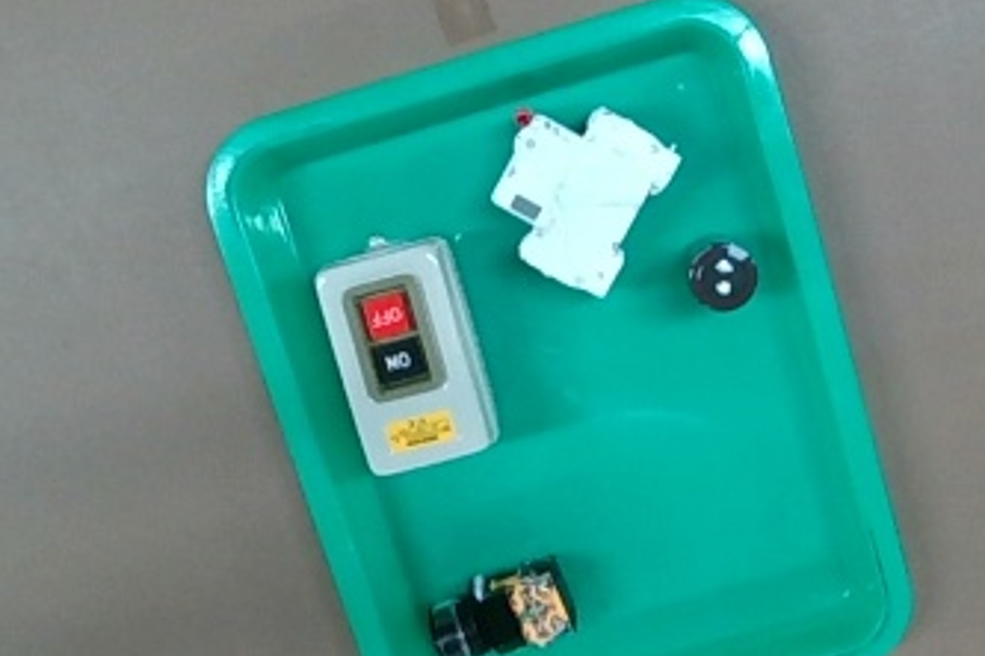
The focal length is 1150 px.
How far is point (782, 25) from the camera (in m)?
0.533
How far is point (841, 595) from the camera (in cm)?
56.9
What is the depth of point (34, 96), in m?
0.536
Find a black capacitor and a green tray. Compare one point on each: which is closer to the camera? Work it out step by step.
Black capacitor: at (723, 276), depth ≈ 50.0 cm
Green tray: at (684, 453), depth ≈ 56.3 cm
Compare the depths: 50.0 < 56.3
Answer: black capacitor
